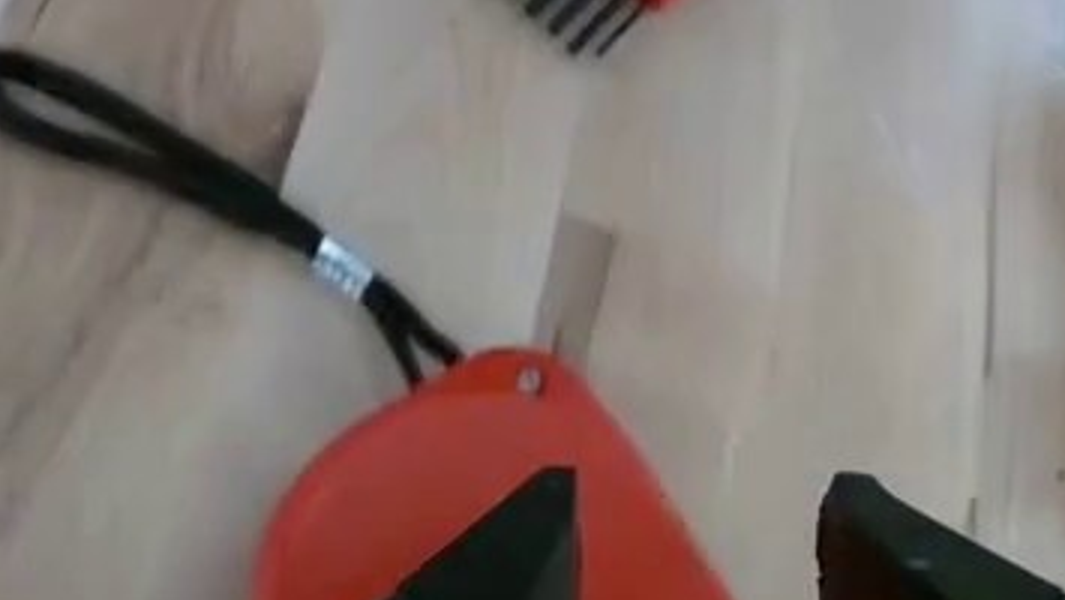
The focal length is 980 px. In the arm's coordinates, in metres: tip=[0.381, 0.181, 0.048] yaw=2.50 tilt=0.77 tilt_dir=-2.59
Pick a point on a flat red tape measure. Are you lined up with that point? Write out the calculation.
Flat red tape measure: at (391, 511)
Where the gripper would land if lowered straight down: (638, 551)
Error right in the picture ≈ -0.032 m
Error up in the picture ≈ 0.003 m
Picture right, in the arm's axes = (cos(yaw), sin(yaw)) = (cos(2.50), sin(2.50)) = (-0.801, 0.598)
Picture up, in the arm's axes = (-sin(yaw), cos(yaw)) = (-0.598, -0.801)
Move = error right × picture right + error up × picture up = -0.032 × (-0.801, 0.598) + 0.003 × (-0.598, -0.801) = (0.024, -0.022) m
New position = tip + move = (0.381, 0.181) + (0.024, -0.022) = (0.405, 0.159) m
Length of the move = √(0.024² + (-0.022)²) = 0.033 m
Lined up (within 0.02 m)? 0.033 ≥ 0.02, so no
